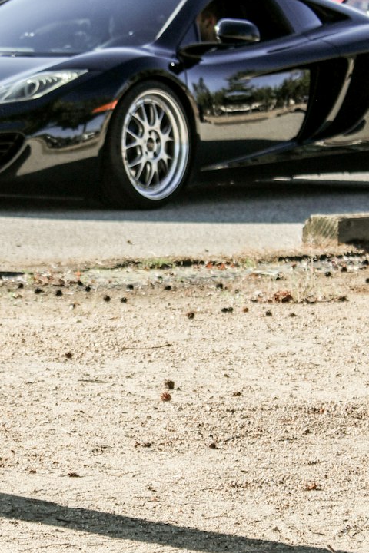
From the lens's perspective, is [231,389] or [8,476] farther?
[231,389]

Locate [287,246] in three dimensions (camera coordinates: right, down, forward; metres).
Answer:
(0.51, -0.15, 8.87)

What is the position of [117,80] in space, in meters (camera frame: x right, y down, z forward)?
(-0.37, -1.07, 9.74)

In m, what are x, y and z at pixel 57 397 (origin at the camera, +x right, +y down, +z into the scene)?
(-0.38, 0.36, 5.31)

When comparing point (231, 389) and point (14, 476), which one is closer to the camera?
point (14, 476)

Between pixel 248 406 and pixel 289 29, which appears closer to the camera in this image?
pixel 248 406

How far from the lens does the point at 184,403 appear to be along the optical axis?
5.28 metres

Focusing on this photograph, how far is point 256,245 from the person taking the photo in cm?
897

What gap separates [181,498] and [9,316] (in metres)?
2.49

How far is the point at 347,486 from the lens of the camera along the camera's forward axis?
4.46 meters

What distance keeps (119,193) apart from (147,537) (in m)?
6.09

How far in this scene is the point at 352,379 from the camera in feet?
18.8

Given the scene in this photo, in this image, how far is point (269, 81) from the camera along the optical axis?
1064 cm

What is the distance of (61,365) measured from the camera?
578 cm

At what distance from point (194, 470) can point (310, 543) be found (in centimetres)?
64

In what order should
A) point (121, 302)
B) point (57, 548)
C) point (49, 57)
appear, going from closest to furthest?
point (57, 548)
point (121, 302)
point (49, 57)

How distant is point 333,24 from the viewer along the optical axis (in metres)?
11.2

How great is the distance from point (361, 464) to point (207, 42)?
610 cm

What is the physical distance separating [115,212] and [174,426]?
5140mm

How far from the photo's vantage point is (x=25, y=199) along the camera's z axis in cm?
1077

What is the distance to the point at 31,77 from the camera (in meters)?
9.73

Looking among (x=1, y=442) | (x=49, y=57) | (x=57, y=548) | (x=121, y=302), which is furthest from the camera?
(x=49, y=57)

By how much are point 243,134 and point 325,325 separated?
4.01m
